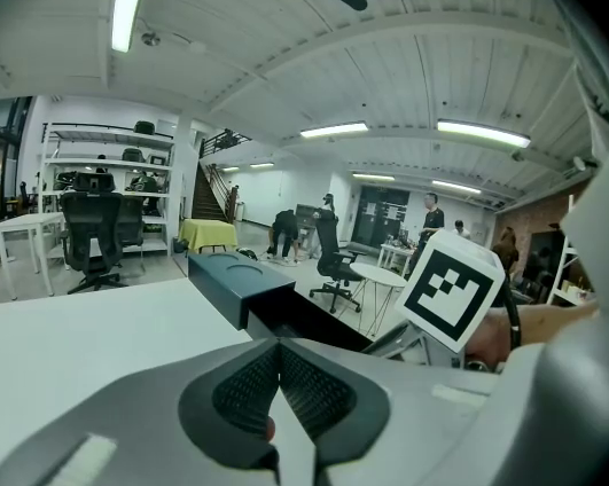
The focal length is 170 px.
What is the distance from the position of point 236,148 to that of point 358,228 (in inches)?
190.07

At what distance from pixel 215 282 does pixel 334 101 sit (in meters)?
3.181

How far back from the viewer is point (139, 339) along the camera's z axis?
0.176 metres

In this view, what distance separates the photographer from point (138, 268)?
1678 mm

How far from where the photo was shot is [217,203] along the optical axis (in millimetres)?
5543

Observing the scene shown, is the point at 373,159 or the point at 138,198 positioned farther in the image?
the point at 373,159

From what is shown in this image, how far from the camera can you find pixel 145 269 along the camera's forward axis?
5.541 feet

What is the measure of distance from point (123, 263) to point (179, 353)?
277.1 cm

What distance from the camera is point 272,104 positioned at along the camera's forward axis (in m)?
2.642

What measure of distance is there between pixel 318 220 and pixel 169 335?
197.7 centimetres

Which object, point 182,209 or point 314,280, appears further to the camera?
point 182,209

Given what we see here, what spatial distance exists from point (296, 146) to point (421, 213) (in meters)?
4.252

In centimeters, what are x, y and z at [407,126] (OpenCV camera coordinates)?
(181.7, -200.1, 254.6)

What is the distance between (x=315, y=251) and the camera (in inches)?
177.83

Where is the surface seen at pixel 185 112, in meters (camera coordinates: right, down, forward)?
(-2.073, -2.466, 2.325)

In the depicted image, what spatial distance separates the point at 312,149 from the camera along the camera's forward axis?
458.0cm

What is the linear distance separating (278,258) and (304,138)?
293.0cm

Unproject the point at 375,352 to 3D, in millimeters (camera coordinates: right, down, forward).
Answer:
(90, 131, 184)

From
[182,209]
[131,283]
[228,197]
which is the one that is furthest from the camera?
[228,197]

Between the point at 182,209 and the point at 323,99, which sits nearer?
the point at 323,99

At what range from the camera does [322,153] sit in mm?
4788

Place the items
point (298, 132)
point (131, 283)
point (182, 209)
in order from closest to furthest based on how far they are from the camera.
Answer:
point (131, 283)
point (298, 132)
point (182, 209)

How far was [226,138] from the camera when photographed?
5260 mm
